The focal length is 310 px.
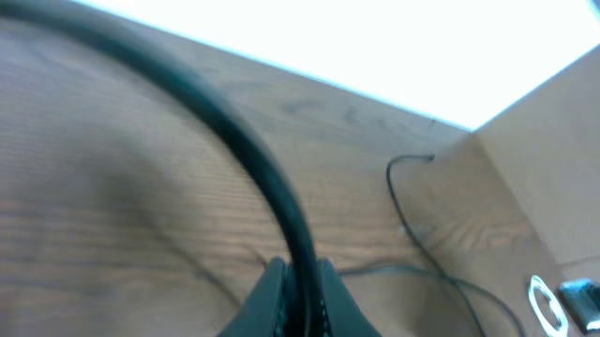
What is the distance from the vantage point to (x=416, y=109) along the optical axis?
0.76m

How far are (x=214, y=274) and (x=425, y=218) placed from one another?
38.1 cm

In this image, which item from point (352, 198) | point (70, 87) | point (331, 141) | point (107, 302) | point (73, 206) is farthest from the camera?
point (331, 141)

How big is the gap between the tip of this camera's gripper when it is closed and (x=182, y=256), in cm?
21.3

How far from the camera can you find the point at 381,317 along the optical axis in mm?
358

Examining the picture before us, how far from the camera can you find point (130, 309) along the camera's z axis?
0.761ft

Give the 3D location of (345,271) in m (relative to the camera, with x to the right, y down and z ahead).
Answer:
(0.052, 0.124, 0.366)

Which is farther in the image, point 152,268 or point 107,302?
point 152,268

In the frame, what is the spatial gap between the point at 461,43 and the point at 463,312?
0.50 metres

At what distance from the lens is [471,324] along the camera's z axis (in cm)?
43.9

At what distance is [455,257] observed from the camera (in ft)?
1.67

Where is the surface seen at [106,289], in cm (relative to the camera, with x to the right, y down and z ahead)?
(-15.0, 9.3, 23.0)

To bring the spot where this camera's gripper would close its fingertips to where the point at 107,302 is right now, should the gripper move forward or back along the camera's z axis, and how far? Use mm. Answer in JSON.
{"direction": "forward", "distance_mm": 131}

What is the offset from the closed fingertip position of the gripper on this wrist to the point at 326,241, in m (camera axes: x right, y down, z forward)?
(0.031, 0.056, 0.282)

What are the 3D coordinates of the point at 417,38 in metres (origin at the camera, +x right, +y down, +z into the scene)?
(0.216, -0.244, 0.568)

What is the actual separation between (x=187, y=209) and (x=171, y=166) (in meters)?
0.05

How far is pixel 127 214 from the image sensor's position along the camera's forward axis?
267mm

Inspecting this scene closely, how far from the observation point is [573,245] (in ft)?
2.31

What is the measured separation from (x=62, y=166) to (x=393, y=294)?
38.4cm

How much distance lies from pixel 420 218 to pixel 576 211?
0.48 metres

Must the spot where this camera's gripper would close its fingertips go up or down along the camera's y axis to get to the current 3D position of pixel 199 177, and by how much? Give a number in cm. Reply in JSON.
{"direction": "up", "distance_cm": 2.4}

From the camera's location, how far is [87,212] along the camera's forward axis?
0.25 m

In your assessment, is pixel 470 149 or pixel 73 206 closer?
pixel 73 206

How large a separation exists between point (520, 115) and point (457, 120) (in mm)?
163

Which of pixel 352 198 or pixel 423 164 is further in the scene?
pixel 423 164

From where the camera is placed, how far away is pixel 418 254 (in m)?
0.46

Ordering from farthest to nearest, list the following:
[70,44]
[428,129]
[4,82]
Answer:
[428,129] → [70,44] → [4,82]
